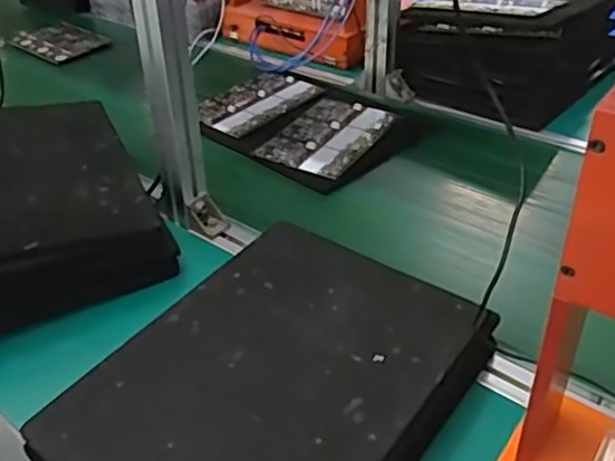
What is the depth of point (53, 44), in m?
1.485
